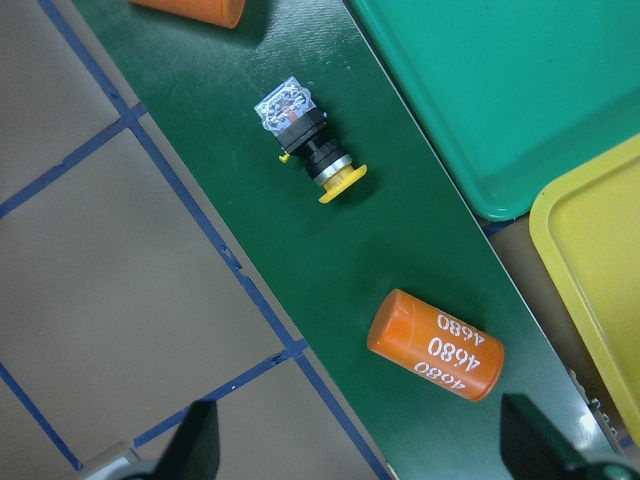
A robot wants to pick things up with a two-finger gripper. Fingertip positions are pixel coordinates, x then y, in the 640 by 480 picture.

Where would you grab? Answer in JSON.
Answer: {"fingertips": [[270, 170], [343, 113]]}

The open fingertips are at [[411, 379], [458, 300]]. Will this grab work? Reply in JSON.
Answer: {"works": true}

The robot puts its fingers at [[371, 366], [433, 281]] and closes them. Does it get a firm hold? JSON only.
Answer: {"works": true}

